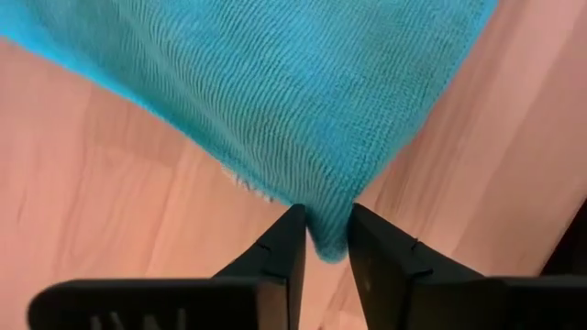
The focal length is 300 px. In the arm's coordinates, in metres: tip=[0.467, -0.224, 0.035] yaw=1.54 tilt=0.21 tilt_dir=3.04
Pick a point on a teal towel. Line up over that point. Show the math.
Teal towel: at (298, 82)
Where the gripper would land: (322, 216)
Error right in the image ≈ -0.010 m
Error up in the image ≈ 0.052 m
Image right, in the arm's axes = (cos(yaw), sin(yaw)) = (cos(1.54), sin(1.54)) = (0.031, 1.000)
Image up, in the arm's axes = (-sin(yaw), cos(yaw)) = (-1.000, 0.031)
Move = error right × image right + error up × image up = -0.010 × (0.031, 1.000) + 0.052 × (-1.000, 0.031) = (-0.052, -0.008) m
Target = tip + move = (0.467, -0.224) + (-0.052, -0.008) = (0.415, -0.232) m
Length of the move = √((-0.052)² + (-0.008)²) = 0.053 m
Lined up already (within 0.02 m)? 0.053 ≥ 0.02, so no
